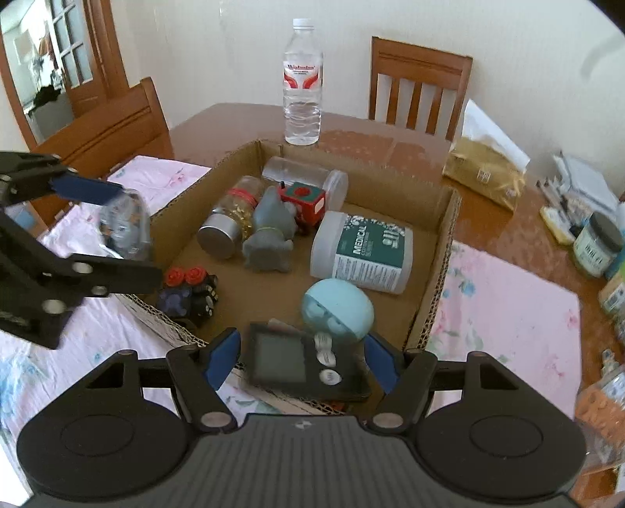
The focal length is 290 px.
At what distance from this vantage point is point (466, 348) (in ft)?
0.75

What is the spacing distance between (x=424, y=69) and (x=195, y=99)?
1.25 m

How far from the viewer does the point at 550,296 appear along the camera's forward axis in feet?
0.83

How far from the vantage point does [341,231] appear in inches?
9.55

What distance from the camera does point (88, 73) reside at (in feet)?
4.25

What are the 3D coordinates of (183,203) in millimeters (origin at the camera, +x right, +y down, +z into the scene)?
(-121, -66, 272)

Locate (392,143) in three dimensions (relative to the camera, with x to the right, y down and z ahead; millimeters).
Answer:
(162, -224, 470)

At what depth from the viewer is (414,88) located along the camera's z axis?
89.1 cm

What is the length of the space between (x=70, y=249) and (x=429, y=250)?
0.48m

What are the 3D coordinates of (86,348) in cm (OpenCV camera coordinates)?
(-22.8, 8.4, 23.6)

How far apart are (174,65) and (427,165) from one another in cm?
162.5

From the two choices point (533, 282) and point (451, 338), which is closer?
point (451, 338)

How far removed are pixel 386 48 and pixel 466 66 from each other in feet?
1.00

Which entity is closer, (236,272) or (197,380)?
(197,380)

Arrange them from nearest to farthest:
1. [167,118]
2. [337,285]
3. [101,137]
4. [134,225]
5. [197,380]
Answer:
[197,380], [134,225], [337,285], [101,137], [167,118]

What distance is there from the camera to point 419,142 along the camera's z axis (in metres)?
0.48

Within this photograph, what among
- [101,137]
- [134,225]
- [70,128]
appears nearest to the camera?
[134,225]

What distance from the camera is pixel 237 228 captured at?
0.26 m

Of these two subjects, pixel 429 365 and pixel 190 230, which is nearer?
pixel 429 365

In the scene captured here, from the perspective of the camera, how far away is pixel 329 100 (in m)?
1.13

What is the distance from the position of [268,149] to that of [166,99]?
1.69 m

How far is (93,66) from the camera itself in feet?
4.00

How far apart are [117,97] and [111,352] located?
551mm
